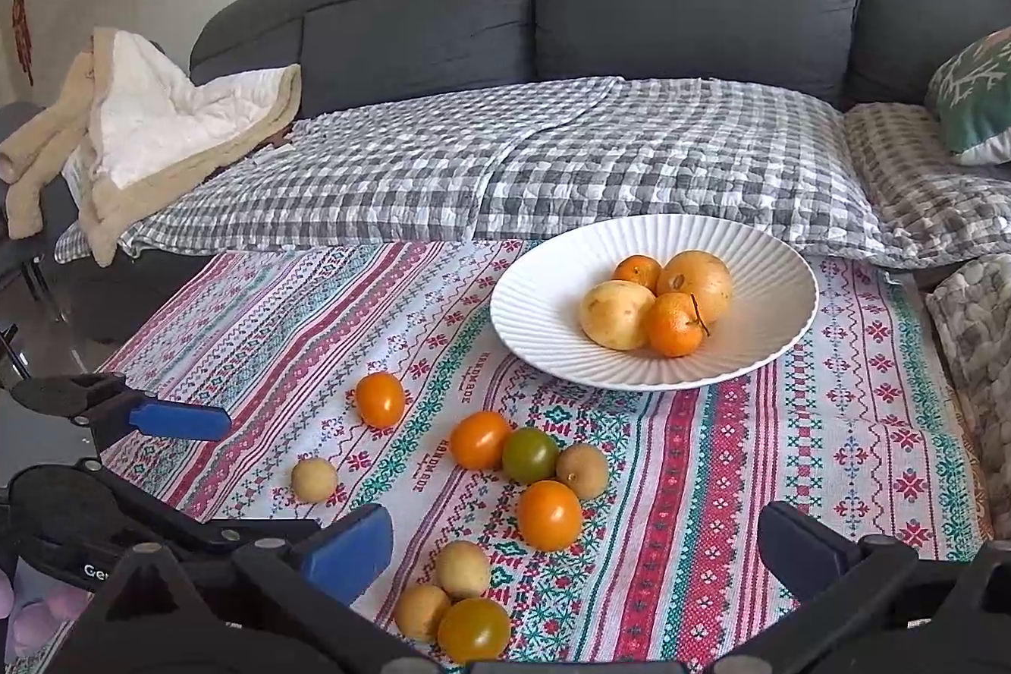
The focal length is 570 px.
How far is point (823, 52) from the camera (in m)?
0.718
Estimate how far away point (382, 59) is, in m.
0.990
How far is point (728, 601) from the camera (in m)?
0.223
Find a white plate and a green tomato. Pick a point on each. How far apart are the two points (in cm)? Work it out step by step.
White plate: at (535, 300), depth ~ 38.7 cm
Green tomato: at (531, 455), depth ~ 28.8 cm
Difference in the image plane ~ 9.2 cm
Depth difference = 38.7 - 28.8 = 9.9 cm
Straight-line distance = sqrt(difference in the image plane**2 + depth difference**2) = sqrt(9.2**2 + 9.9**2) = 13.5 cm
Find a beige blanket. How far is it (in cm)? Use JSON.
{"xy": [160, 132], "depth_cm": 95.4}
